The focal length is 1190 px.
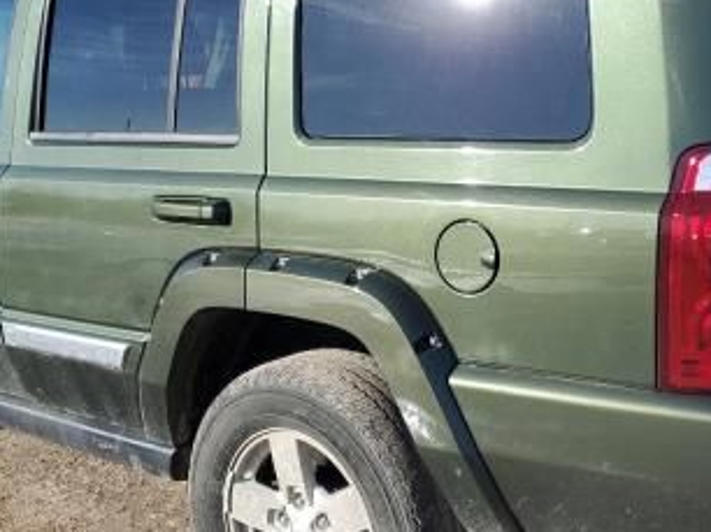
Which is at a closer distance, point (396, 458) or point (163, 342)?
point (396, 458)

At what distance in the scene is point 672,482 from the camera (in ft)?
7.89

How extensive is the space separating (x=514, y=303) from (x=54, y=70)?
186cm

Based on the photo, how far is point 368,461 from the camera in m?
2.76

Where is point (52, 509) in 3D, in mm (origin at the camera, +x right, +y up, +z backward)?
(-1082, -870, -4286)

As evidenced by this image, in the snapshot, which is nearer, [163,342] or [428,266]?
[428,266]

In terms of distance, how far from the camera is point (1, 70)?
3872mm

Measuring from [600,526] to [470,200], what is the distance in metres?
0.75

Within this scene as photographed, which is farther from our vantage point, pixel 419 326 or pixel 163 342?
pixel 163 342

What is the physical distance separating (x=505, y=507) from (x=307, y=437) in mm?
535

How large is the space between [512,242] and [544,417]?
1.23ft

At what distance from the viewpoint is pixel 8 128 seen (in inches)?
149

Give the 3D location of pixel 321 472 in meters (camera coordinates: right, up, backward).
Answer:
(-0.09, -0.53, -3.04)

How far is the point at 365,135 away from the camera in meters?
2.83

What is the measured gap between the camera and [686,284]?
7.62ft

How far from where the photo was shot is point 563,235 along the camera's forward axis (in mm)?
2441

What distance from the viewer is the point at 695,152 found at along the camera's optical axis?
2.32m

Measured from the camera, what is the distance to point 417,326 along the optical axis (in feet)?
8.71

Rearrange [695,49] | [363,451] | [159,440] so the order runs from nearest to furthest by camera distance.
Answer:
[695,49], [363,451], [159,440]

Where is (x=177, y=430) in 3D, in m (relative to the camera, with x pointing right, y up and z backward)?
(-0.50, -0.46, -3.34)

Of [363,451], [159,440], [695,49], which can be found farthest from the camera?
[159,440]

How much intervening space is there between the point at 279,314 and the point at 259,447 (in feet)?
1.24

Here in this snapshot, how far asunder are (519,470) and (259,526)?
0.83 m
